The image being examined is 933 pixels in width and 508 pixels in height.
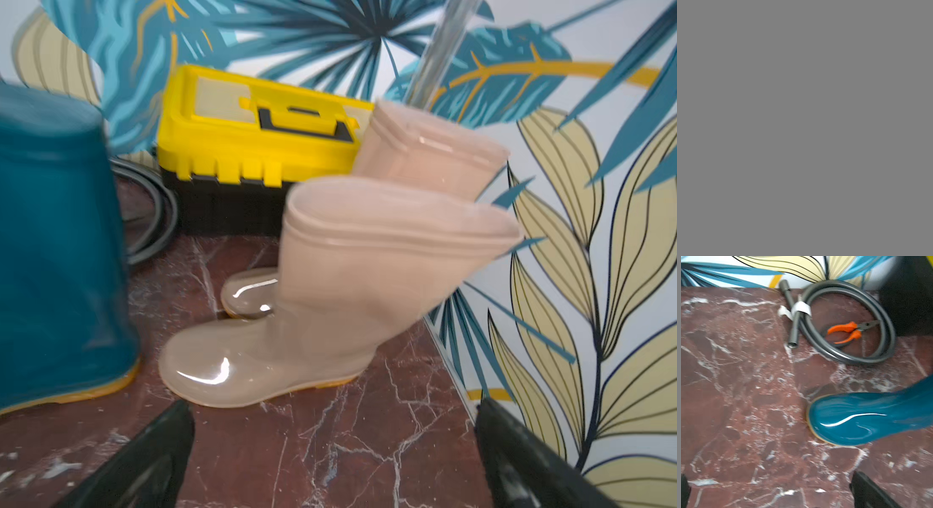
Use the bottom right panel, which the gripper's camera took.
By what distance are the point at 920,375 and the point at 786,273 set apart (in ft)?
1.238

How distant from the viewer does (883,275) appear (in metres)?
0.509

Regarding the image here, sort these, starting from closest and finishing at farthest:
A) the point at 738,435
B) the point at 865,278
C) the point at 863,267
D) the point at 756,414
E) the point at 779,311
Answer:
the point at 738,435 → the point at 756,414 → the point at 779,311 → the point at 863,267 → the point at 865,278

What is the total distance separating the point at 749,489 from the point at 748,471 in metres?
0.022

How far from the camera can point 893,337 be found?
1.528 ft

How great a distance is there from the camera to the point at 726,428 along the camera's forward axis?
0.889ft

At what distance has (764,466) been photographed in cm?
27.4

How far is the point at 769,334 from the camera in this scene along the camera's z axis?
0.365m

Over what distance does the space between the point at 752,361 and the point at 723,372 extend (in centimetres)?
5.8

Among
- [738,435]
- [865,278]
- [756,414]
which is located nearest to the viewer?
[738,435]

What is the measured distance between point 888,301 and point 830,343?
0.222 meters

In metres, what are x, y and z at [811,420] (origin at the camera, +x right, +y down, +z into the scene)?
(0.005, 0.061, 0.305)

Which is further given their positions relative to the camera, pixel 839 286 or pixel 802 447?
pixel 839 286

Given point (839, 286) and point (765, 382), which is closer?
point (765, 382)

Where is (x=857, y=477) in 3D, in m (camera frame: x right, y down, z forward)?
(0.024, 0.045, 0.097)

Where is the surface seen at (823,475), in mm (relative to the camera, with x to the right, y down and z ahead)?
(23, 145, 305)

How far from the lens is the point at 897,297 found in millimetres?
474

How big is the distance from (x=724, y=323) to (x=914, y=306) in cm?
40.8

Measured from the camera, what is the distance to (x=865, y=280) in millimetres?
504

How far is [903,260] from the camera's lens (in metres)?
0.451

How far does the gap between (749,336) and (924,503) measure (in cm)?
42.2

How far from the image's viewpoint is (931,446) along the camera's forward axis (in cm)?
40.5

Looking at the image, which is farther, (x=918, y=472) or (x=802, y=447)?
(x=918, y=472)
